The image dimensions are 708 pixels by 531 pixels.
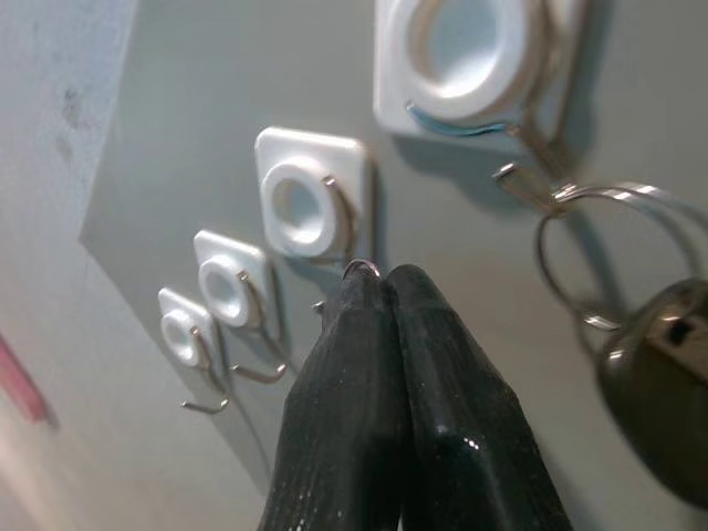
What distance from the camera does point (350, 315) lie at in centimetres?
7.4

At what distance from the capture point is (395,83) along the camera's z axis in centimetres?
9.7

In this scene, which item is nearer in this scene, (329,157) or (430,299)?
(430,299)

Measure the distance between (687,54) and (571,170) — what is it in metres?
0.02

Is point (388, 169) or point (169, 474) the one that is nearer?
point (388, 169)

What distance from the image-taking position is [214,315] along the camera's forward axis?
203 mm

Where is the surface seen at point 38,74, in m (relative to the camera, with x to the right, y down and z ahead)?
(-0.160, -0.093, 0.226)

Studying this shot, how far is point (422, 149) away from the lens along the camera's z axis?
106 mm

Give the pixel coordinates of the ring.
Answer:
[363, 267]

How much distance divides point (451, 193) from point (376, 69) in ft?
0.11

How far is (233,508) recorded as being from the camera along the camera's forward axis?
0.978 feet

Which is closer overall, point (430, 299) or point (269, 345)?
point (430, 299)

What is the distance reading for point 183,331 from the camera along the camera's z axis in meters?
0.21

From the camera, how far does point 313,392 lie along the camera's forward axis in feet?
0.20

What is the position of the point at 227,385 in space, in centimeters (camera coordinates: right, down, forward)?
(-6.5, 6.4, 22.7)

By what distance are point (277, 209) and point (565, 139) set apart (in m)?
0.08

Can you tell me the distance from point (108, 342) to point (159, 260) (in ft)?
0.48

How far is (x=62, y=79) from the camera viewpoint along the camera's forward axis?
21.3cm
